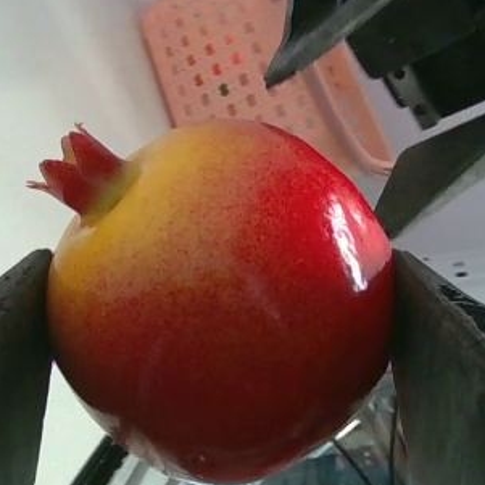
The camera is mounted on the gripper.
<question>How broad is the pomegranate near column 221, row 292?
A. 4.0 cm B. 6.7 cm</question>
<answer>B</answer>
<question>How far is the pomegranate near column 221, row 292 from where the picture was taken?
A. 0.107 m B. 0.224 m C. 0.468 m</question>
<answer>A</answer>
